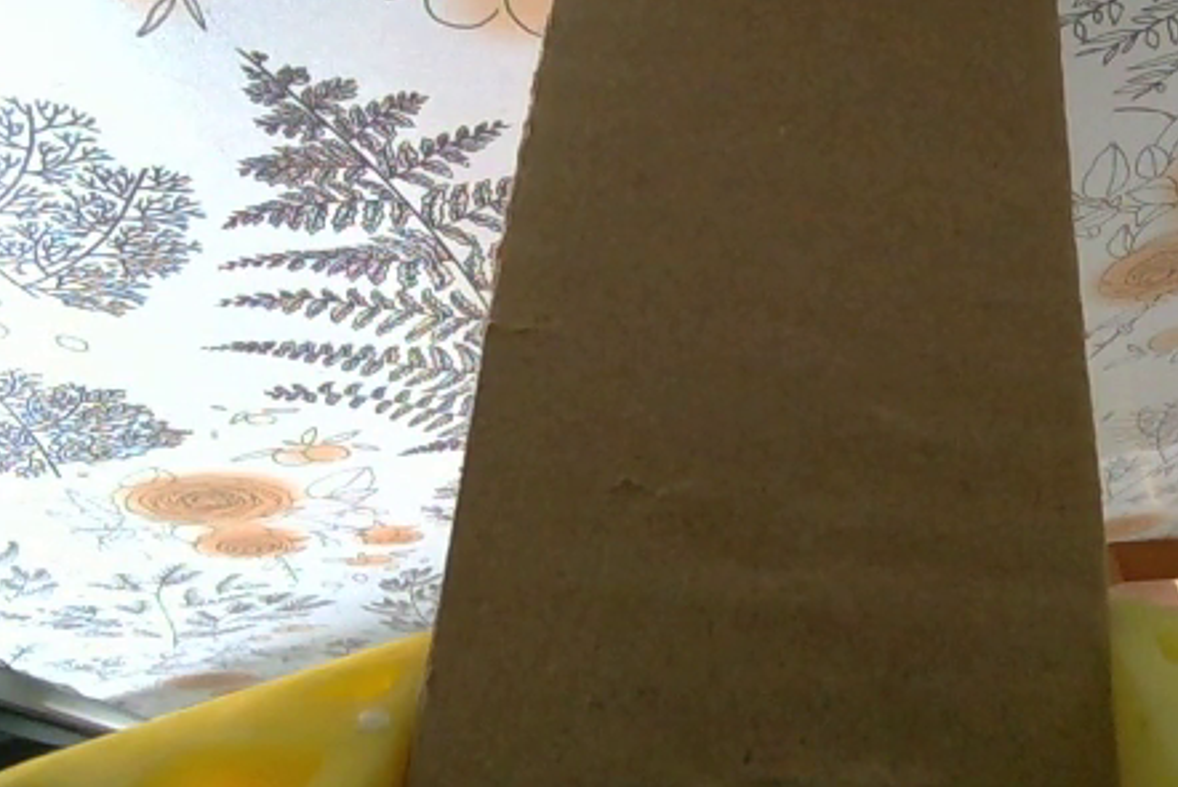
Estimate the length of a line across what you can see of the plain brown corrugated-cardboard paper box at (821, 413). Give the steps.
True size ~ 5.0 cm
Opposite edges: (475, 413), (1088, 413)
Size in pixels = 1088 - 475 = 613 px
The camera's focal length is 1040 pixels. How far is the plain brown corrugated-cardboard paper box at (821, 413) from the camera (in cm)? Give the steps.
Distance from the camera = focal length * true size / size in pixels = 1040 * 5.0 / 613 = 8.5 cm
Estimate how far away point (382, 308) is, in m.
0.183
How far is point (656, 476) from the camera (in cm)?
8.1
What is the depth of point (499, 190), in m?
0.156
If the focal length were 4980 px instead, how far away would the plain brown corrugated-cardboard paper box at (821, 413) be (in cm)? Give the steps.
Distance from the camera = focal length * true size / size in pixels = 4980 * 5.0 / 613 = 40.6 cm
